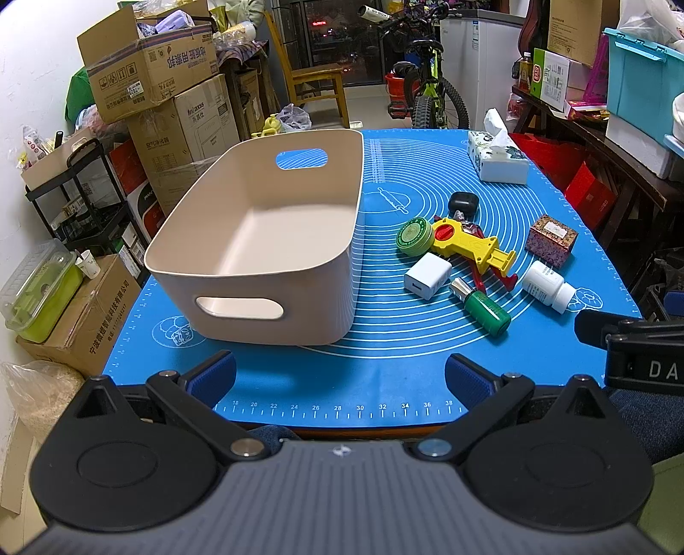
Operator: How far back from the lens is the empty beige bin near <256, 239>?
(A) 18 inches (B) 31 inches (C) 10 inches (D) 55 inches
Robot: (A)
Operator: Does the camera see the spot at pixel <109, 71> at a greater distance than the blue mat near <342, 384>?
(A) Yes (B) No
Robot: (A)
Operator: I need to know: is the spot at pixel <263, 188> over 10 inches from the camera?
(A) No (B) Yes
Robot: (B)
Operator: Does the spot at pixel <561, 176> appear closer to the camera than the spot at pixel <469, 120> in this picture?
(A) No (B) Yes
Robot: (B)
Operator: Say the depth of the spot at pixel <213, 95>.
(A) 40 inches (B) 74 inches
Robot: (A)
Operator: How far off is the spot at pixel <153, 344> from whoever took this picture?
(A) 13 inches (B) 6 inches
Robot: (A)
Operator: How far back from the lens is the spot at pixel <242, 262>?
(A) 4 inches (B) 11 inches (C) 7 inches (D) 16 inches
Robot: (D)
